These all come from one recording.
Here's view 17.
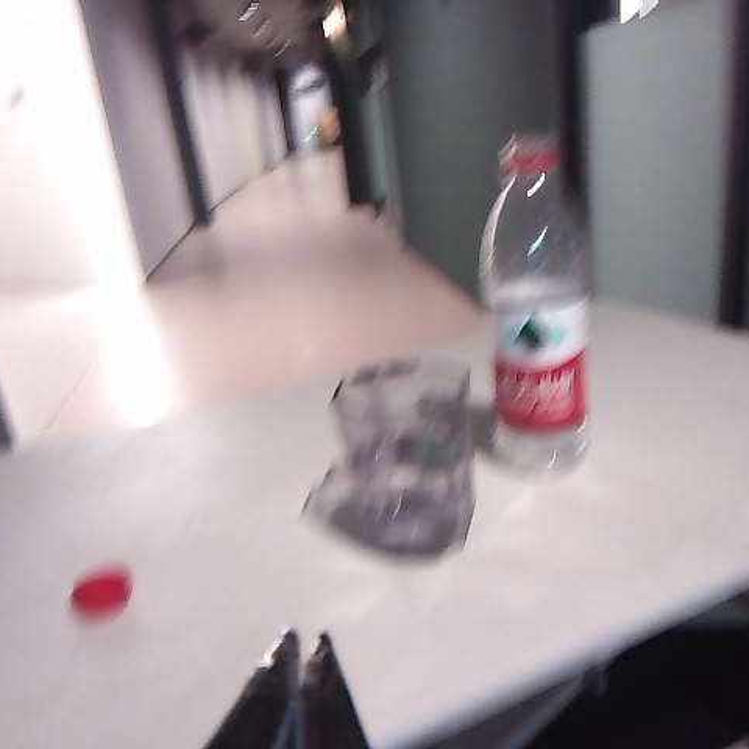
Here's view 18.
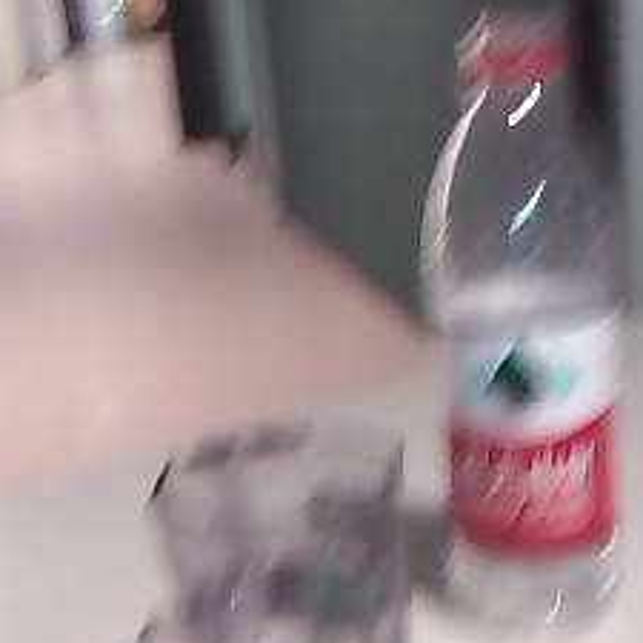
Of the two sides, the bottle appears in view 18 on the right.
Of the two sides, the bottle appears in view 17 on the right.
